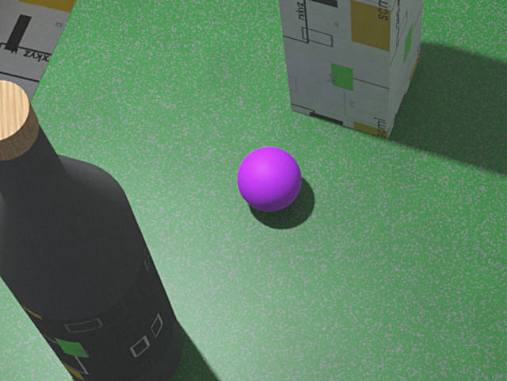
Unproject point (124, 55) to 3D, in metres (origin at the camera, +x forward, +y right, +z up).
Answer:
(0.879, -0.094, 0.098)

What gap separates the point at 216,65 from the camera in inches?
34.18

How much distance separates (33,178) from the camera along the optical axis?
1.768 feet

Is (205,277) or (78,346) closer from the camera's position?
(78,346)

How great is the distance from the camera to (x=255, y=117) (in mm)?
846

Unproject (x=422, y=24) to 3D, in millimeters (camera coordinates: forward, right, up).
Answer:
(868, 122, 119)

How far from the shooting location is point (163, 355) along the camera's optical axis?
28.80 inches

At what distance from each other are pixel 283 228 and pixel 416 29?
159 mm

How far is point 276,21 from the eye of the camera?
2.889ft

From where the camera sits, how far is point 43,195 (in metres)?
0.55

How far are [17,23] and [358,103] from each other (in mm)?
1206

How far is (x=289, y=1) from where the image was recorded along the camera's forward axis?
2.379ft

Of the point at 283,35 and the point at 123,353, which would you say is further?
the point at 283,35

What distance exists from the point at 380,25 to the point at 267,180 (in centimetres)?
13.1

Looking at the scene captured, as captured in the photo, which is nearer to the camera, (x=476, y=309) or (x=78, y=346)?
(x=78, y=346)

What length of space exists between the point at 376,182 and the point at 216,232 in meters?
0.11

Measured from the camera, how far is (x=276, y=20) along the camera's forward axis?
88.1cm
